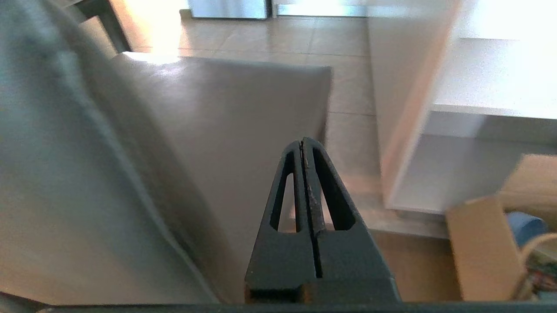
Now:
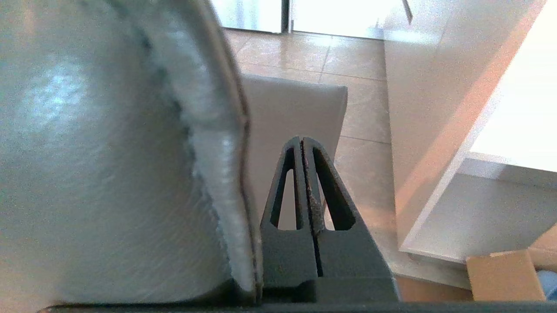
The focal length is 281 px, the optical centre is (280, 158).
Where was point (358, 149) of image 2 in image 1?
[346, 123]
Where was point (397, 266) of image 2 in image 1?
[385, 224]
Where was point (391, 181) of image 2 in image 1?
[379, 150]
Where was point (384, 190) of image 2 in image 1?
[372, 159]
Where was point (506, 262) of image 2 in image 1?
[480, 209]
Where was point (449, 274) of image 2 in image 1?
[432, 227]
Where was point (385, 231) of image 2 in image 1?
[373, 195]
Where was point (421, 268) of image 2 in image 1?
[407, 225]
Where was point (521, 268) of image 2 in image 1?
[492, 212]
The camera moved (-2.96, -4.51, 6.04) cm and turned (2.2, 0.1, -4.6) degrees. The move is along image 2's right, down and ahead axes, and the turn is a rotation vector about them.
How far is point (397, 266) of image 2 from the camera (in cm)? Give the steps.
Same point in image 1: (385, 224)
Lens distortion: small
Corrected for the turn = (385, 224) rotated by (-2.2, -0.1, 4.6) degrees = (379, 244)
Shift in y = 244 - 266 = -22 px
Pixels from centre = 244 - 158 = 86 px
Depth = (focal length * move down - pixels from centre * move ahead) / shift = (281 * (-4.51) - 86 * 6.04) / (-22) = (-1267.31 - 519.44) / (-22) = -1786.75 / (-22) = 81.2 cm
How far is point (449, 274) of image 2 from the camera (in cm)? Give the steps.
Same point in image 1: (432, 227)
Lens distortion: small
Corrected for the turn = (432, 227) rotated by (-2.2, -0.1, 4.6) degrees = (427, 251)
Shift in y = 251 - 274 = -23 px
Pixels from centre = 251 - 158 = 93 px
Depth = (focal length * move down - pixels from centre * move ahead) / shift = (281 * (-4.51) - 93 * 6.04) / (-23) = (-1267.31 - 561.72) / (-23) = -1829.03 / (-23) = 79.5 cm
